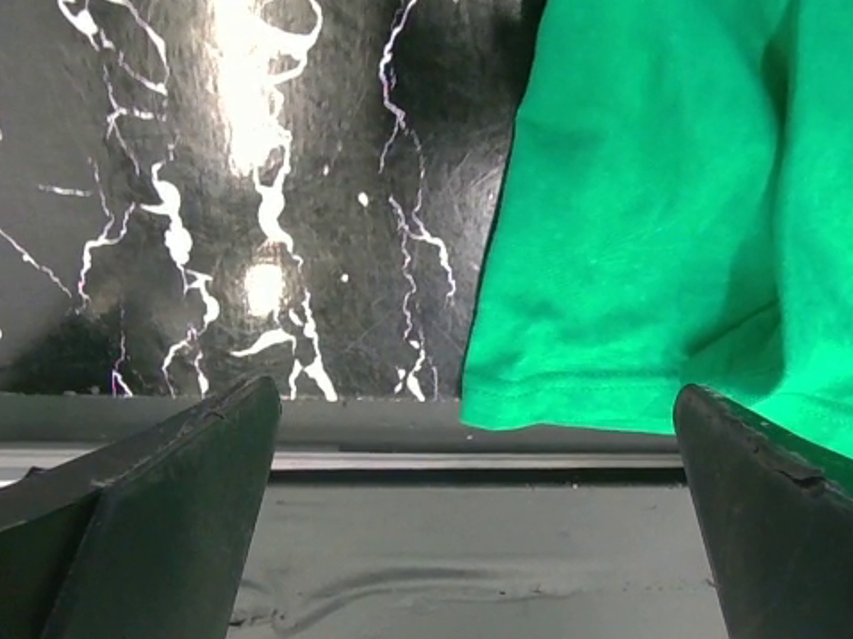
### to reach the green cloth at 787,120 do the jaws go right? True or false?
true

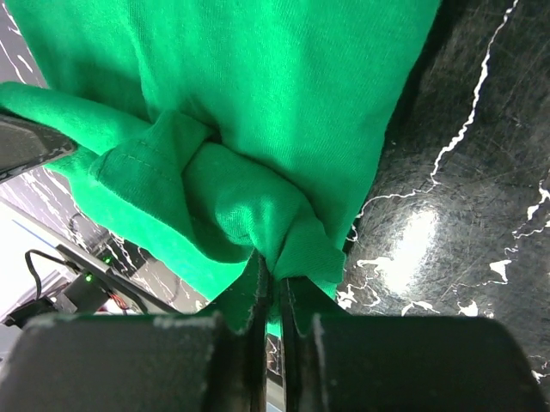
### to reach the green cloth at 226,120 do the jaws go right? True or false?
false

